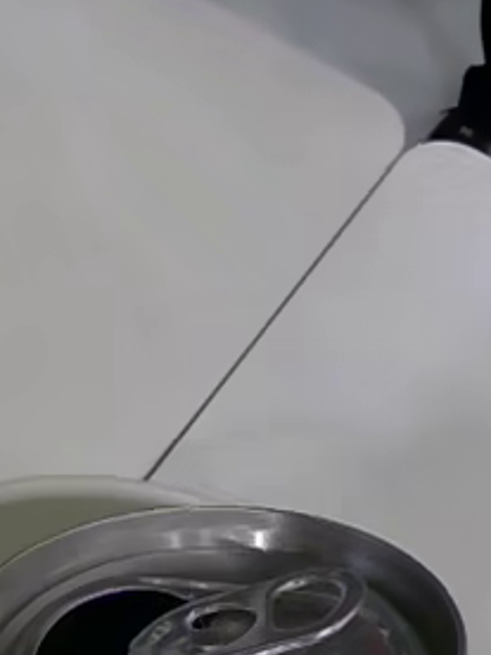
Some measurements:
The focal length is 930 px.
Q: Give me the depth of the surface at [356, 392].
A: ~53.9 centimetres
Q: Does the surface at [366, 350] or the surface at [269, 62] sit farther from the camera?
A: the surface at [269, 62]
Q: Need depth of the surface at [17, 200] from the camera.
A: ~58.2 centimetres
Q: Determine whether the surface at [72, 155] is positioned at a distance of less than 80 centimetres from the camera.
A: yes
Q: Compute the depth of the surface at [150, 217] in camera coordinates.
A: ~58.8 centimetres
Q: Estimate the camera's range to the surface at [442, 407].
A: ~54.0 centimetres
